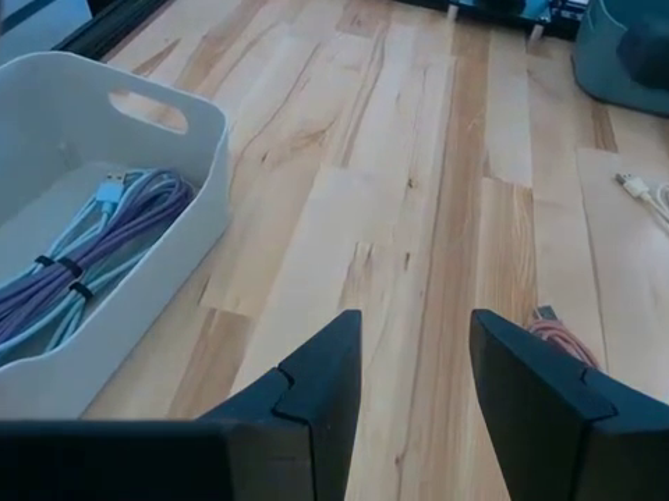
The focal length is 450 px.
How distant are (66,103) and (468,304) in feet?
0.976

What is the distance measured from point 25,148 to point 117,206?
0.241 ft

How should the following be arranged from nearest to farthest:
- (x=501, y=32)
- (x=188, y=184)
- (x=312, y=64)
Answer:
(x=188, y=184), (x=312, y=64), (x=501, y=32)

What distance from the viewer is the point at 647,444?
44mm

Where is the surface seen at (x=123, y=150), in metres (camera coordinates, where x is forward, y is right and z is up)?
(0.333, -0.148, 0.070)

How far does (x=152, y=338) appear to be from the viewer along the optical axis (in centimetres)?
26.8

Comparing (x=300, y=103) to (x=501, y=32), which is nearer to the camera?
(x=300, y=103)

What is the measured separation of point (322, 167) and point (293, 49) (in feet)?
0.599

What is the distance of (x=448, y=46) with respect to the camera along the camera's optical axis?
508mm

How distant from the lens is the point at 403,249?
32.1cm

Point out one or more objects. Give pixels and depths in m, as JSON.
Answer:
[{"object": "light grey bin", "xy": [98, 209], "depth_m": 0.313}]

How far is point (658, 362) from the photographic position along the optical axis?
273 mm

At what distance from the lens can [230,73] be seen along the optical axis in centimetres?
44.1

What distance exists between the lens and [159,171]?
0.310 metres

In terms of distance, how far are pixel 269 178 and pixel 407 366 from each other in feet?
0.591

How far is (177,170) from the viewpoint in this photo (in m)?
0.323

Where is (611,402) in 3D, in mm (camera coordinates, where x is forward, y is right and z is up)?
(59, 39, -21)

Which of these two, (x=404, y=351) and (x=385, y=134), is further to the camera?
(x=385, y=134)
